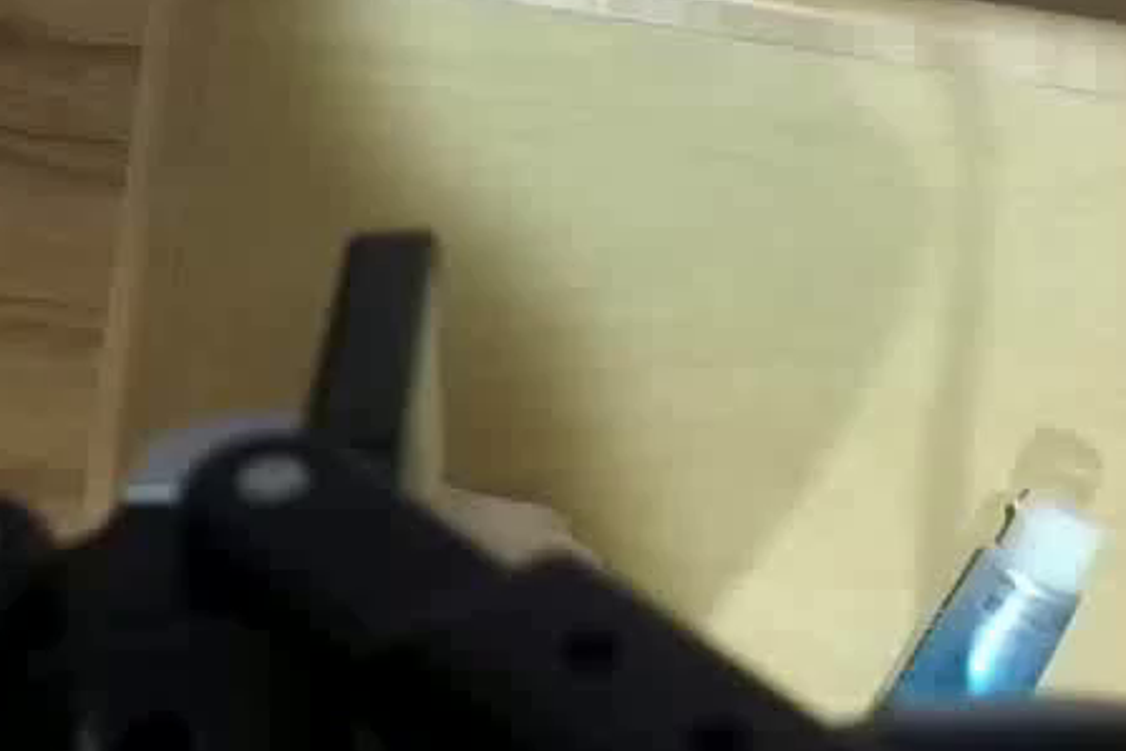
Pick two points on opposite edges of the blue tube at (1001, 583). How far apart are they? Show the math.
Physical size ≈ 4.4 cm
Endpoints: (963, 561), (1072, 625)
Size in the image = √((1072 - 963)² + (625 - 561)²) = 126 px
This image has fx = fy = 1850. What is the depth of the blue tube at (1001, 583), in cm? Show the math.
Distance from the camera = focal length · physical size / size in the image = 1850 · 4.4 / 126 = 64.6 cm
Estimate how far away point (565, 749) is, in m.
0.085
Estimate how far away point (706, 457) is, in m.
0.678
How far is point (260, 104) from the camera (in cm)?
65.8
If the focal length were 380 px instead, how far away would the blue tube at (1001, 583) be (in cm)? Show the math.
Distance from the camera = focal length · physical size / size in the image = 380 · 4.4 / 126 = 13.3 cm
